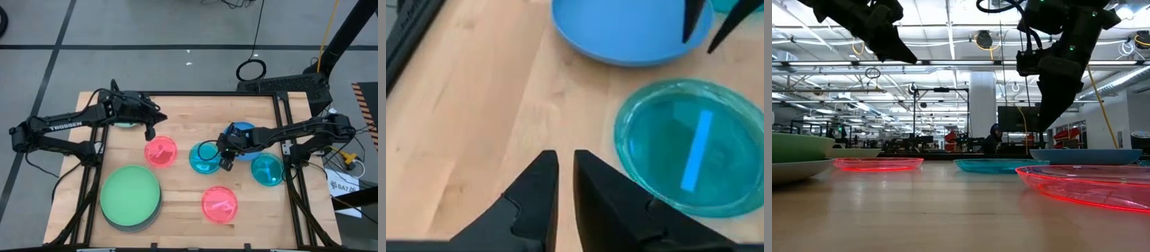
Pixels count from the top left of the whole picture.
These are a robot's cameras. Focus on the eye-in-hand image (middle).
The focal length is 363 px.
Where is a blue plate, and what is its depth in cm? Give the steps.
Position in the image: (630, 11)
Edge pixels: (551, 14), (714, 14)
Size in the image = 714 − 551 = 163 px
Physical size ≈ 20.0 cm
Depth = focal length × physical size / size in the image = 363 × 20.0 / 163 = 44.5 cm
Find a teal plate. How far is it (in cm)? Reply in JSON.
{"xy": [697, 146], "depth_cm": 35.8}
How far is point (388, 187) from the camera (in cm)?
35.5
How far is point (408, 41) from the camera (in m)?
0.466
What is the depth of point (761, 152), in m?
0.345
